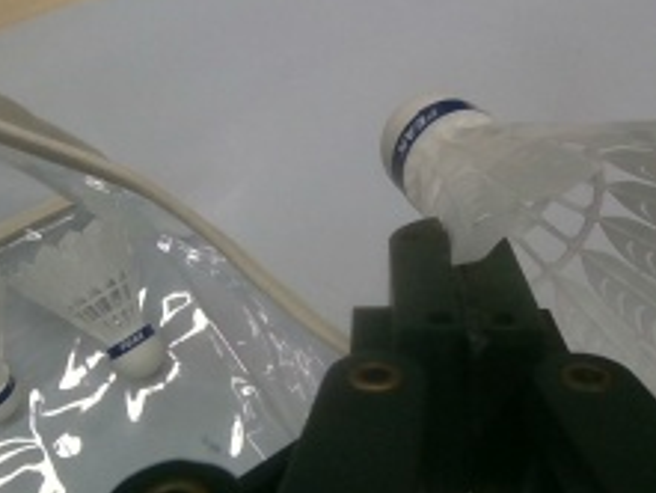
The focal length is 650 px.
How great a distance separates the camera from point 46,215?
0.359 metres

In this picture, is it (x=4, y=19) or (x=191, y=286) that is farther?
(x=4, y=19)

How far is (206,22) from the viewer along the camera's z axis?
0.427 metres

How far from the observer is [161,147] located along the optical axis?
15.44 inches

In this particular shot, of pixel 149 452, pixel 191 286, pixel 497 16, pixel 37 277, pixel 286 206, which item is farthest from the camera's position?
pixel 497 16

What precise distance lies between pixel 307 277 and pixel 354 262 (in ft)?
0.103

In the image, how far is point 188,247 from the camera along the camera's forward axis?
375 millimetres

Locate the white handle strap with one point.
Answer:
[51, 152]

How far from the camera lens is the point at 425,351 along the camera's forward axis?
8.1cm

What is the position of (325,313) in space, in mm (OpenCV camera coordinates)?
(-1, 39, 379)

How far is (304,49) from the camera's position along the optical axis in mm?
438

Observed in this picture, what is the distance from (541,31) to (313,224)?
258 mm

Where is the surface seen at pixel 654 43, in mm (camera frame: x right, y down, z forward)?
(277, -173, 521)

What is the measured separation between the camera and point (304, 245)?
0.392 metres

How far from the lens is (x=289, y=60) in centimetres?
43.3

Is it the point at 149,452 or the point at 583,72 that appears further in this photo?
the point at 583,72

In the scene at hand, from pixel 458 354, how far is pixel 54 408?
0.976 ft

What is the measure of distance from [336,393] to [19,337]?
0.311 meters
